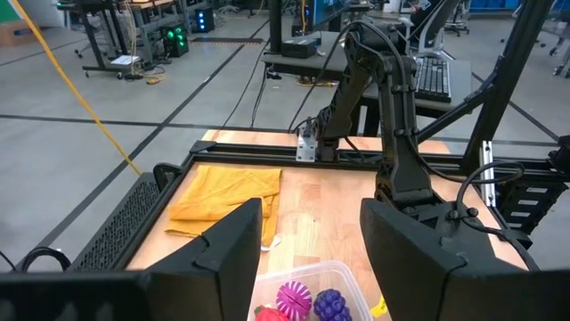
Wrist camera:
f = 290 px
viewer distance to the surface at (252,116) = 9.7 ft
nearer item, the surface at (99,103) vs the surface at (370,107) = the surface at (370,107)
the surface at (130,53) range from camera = 14.1 ft
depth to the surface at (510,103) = 10.6 ft
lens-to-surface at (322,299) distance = 1.4 ft
